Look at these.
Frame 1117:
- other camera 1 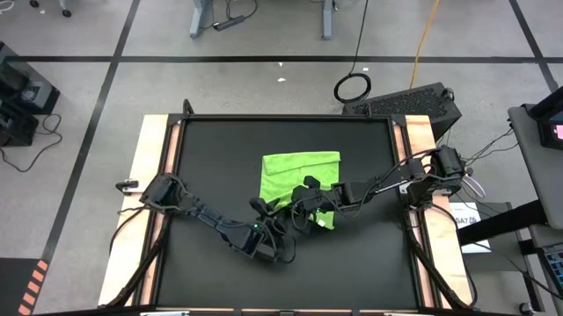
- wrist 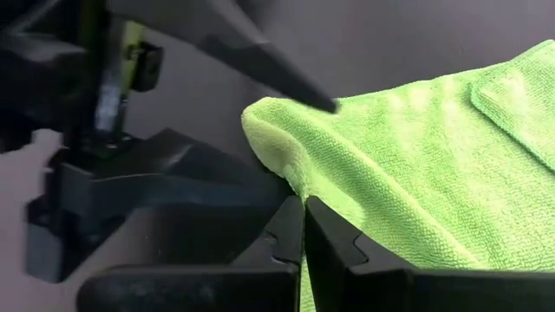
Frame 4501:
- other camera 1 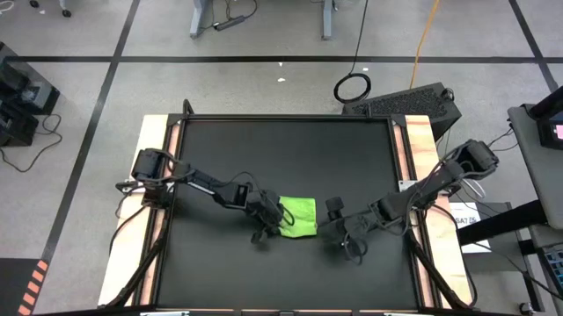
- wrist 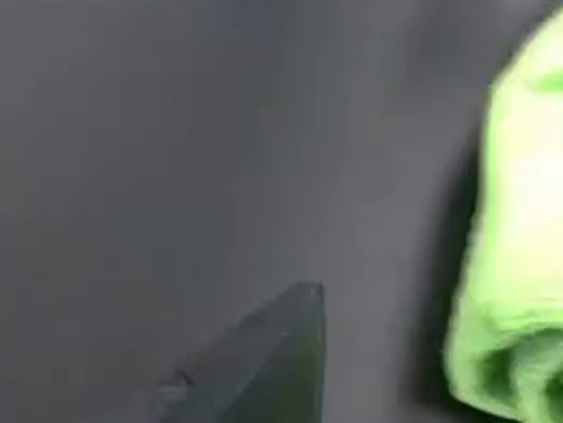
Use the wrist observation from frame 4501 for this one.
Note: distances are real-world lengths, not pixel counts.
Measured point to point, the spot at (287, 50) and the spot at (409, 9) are 5 centimeters apart.
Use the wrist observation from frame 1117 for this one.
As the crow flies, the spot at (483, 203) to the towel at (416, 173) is 4 centimeters.
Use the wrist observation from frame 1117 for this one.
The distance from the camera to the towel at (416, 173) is 19 centimeters.
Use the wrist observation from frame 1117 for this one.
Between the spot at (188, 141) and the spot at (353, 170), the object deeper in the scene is the spot at (353, 170).
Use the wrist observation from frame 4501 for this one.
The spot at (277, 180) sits 21 centimeters from the camera.
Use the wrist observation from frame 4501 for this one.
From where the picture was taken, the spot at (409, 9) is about 24 centimeters away.
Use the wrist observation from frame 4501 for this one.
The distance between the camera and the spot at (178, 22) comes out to 23 centimeters.
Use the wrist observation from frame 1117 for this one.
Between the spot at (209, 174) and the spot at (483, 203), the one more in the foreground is the spot at (209, 174).
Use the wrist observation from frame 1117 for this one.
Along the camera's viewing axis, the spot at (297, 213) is 9 centimeters out.
